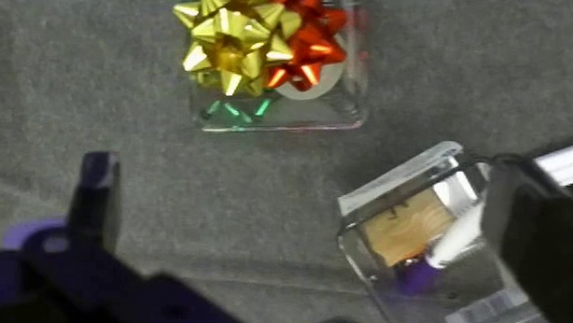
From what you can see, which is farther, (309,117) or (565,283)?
(309,117)

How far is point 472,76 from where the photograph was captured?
47.1 cm

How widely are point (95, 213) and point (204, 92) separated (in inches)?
13.85

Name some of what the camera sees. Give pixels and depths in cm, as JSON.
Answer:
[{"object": "bow box", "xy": [356, 94], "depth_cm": 47.3}]

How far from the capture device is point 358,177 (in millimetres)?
492

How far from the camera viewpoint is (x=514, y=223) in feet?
0.521

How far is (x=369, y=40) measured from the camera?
1.523 ft

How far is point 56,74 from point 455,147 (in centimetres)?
27.8

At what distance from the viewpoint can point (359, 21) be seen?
1.502 ft

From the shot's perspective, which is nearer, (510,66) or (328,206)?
(510,66)

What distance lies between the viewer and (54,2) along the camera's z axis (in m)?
0.457

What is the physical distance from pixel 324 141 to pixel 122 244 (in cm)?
16.9

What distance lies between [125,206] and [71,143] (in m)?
0.062

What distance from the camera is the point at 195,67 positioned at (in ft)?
1.251

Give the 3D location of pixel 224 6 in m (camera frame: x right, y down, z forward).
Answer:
(-0.034, -0.085, 0.369)

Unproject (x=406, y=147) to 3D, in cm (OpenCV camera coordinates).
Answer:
(8.0, -1.0, 48.5)

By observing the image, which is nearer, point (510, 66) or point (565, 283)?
point (565, 283)

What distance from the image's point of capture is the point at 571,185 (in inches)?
18.92
